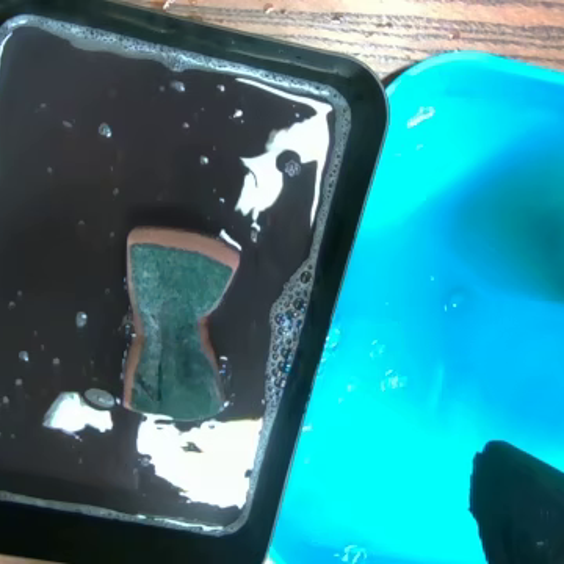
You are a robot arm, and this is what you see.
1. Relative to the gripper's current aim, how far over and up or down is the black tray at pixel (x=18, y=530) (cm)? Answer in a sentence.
In the wrist camera view, aligning the jaws with the black tray takes a move of 11 centimetres to the left and 17 centimetres down.
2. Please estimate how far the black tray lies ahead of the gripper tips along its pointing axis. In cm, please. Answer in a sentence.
The approach-axis offset between the TCP and the black tray is 12 centimetres.
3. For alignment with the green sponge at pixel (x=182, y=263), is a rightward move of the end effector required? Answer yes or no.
No
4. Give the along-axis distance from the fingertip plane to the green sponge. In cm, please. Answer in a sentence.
Along where the gripper points, the separation between its tips and the green sponge is 15 centimetres.
